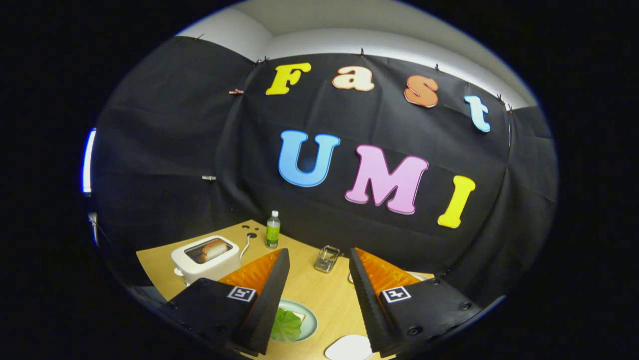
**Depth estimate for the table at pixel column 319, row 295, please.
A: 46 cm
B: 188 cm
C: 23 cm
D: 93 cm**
A

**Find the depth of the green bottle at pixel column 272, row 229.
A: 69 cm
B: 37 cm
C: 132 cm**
A

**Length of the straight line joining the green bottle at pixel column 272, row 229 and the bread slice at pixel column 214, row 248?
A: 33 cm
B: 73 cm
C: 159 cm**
A

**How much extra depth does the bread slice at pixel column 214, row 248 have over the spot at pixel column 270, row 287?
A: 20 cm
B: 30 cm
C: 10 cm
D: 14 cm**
B

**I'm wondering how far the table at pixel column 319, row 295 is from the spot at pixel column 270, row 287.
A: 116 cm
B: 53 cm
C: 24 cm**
B

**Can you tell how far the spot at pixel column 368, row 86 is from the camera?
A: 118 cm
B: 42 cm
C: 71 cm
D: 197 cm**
C

